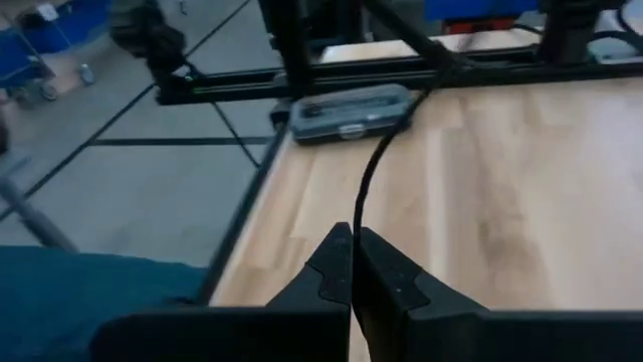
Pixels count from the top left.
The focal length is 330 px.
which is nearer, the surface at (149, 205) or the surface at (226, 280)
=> The surface at (226, 280)
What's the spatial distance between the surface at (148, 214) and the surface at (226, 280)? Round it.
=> 140 centimeters
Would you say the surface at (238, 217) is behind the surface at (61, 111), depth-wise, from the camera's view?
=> No
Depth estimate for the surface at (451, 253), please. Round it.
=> 28 centimeters
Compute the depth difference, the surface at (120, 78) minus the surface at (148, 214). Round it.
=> 130 centimeters
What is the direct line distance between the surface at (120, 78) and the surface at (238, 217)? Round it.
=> 310 centimeters
